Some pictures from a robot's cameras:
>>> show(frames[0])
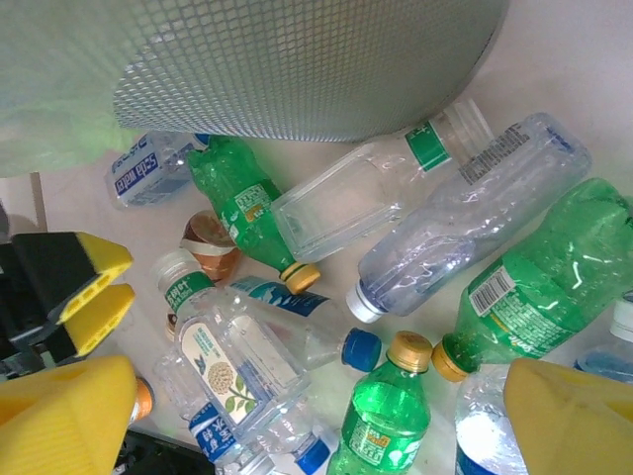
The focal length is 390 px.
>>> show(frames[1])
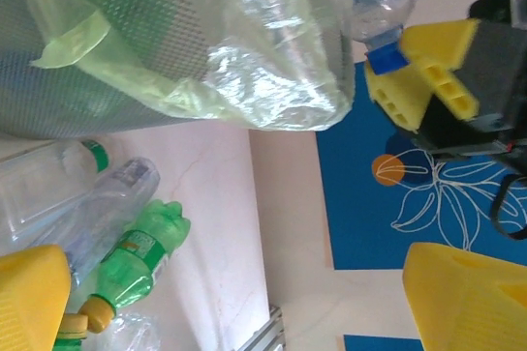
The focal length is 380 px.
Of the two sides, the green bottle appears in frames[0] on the right.
